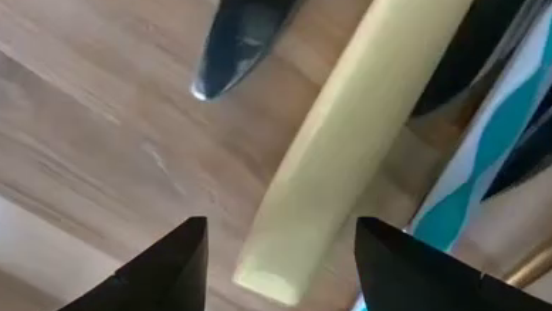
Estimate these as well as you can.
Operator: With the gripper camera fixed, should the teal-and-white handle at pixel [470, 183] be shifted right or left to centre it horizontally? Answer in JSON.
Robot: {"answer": "left"}
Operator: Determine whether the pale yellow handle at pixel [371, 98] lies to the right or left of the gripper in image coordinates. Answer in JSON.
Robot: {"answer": "right"}
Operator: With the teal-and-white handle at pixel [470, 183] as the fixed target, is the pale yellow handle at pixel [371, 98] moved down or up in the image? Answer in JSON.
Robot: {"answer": "down"}
